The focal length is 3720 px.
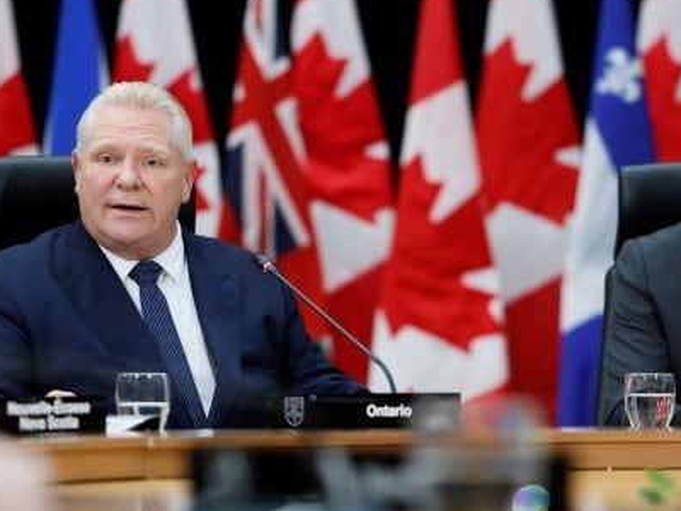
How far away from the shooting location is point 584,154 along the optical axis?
11.4m

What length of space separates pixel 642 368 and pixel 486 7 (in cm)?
436

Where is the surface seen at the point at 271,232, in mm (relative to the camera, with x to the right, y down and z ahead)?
(-214, -71, 11545)

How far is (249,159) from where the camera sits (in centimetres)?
1147

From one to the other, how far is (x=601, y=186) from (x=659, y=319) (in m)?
2.78

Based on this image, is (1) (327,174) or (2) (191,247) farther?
(1) (327,174)

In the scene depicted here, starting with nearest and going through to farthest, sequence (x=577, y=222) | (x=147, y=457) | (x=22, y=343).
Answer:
(x=147, y=457) < (x=22, y=343) < (x=577, y=222)

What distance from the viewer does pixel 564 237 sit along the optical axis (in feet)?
38.5

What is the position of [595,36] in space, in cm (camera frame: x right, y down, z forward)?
(85, -73, 1239)

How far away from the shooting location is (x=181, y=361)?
312 inches

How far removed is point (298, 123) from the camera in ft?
38.4

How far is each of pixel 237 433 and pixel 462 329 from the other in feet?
16.3

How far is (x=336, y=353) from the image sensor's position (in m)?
11.7

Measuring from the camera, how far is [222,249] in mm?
8608

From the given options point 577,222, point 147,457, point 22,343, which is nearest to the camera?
point 147,457

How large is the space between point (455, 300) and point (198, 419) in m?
3.64

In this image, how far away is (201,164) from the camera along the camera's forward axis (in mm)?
11175

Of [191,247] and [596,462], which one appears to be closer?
[596,462]

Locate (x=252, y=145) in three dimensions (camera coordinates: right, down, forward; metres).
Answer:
(-0.27, -0.34, 11.47)

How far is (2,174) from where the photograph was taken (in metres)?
8.05

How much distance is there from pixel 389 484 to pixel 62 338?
458cm

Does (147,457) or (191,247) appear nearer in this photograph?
(147,457)

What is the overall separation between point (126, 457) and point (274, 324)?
2936 millimetres
